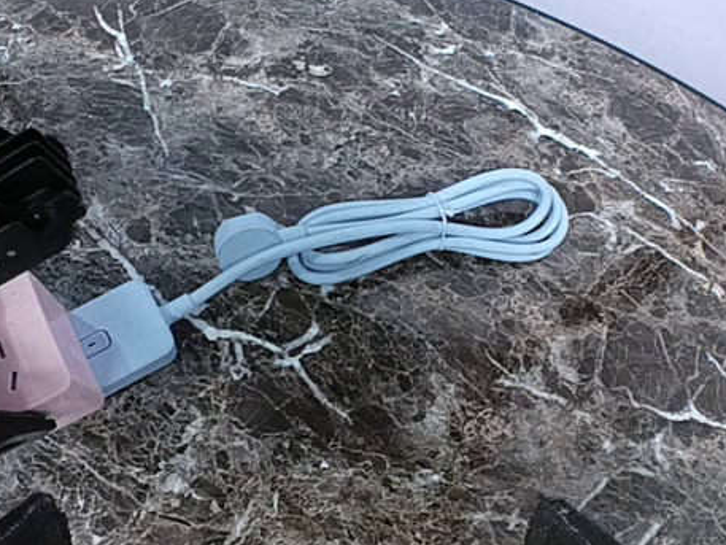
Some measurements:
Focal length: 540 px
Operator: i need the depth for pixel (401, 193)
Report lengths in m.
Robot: 0.343 metres
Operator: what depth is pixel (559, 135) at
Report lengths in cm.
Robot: 39.1 centimetres
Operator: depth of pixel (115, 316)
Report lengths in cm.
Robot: 25.0 centimetres
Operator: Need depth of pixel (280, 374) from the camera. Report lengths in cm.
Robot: 28.4 centimetres
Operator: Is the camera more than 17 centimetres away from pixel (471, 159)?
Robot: yep
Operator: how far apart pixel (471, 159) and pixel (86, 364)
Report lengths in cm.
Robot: 27.2 centimetres
